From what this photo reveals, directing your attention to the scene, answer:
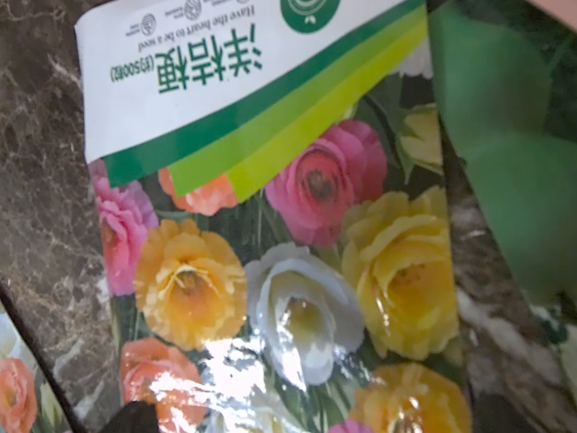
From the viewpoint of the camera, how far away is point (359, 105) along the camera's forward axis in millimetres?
102

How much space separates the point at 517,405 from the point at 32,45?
0.181 m

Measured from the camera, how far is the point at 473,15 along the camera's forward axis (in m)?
0.088

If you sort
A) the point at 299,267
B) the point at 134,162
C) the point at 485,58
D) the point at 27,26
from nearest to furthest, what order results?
the point at 485,58 < the point at 299,267 < the point at 134,162 < the point at 27,26

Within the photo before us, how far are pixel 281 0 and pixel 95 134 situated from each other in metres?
0.077

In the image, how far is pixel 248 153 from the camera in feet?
0.394

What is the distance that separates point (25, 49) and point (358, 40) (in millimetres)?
132

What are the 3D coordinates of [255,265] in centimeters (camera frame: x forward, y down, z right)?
(12.5, 1.2, -0.8)

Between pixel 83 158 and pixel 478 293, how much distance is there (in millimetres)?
130

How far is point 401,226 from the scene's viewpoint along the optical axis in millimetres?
102

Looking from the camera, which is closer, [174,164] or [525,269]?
[525,269]

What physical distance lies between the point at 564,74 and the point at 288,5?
6.3 cm

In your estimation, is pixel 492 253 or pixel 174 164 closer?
pixel 492 253

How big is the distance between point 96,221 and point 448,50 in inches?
4.85

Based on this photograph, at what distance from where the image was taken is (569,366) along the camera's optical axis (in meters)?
0.089

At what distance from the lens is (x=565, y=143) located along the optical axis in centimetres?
8.3

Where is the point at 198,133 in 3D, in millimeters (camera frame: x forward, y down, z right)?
(128, -22, -25)

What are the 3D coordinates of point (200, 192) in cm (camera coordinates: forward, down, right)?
(13.0, -0.7, -2.4)

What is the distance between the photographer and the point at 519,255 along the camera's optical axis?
9.0cm

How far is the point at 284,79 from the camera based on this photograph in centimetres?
11.1

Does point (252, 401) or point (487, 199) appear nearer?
point (487, 199)

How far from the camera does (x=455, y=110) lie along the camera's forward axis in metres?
0.093

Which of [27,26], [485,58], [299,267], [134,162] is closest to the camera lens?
[485,58]
